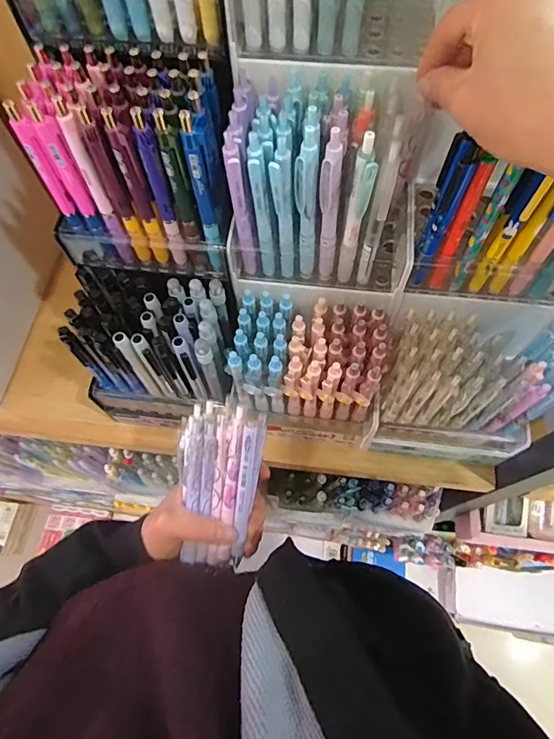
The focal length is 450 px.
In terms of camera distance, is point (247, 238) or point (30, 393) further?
point (30, 393)

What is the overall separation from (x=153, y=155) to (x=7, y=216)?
1.062 feet

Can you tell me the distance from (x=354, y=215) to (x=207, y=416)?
189mm

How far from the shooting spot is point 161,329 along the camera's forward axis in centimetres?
36.5

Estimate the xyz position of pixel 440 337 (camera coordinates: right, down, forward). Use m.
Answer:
(0.135, -0.027, 0.375)

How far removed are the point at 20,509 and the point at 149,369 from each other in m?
1.295

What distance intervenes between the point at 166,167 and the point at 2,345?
0.352 meters

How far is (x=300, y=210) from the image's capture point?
315 mm

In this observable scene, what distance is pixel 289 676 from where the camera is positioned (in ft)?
0.723

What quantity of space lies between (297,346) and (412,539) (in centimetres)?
80.7

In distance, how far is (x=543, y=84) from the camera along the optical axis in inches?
7.60

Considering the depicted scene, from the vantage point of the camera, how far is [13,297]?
53.9cm

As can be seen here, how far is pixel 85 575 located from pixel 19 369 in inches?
11.62

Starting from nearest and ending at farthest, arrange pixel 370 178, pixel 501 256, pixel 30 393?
pixel 370 178, pixel 501 256, pixel 30 393

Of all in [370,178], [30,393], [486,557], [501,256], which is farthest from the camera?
[486,557]

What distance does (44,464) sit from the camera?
1.936 feet

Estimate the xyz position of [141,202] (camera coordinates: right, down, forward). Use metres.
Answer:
(-0.100, -0.123, 0.331)

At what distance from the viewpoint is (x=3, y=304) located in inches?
20.55

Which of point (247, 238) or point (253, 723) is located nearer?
point (253, 723)

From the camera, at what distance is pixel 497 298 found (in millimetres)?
368

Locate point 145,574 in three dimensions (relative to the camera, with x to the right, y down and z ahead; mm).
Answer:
(-94, 147, 324)

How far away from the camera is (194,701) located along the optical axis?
221 mm
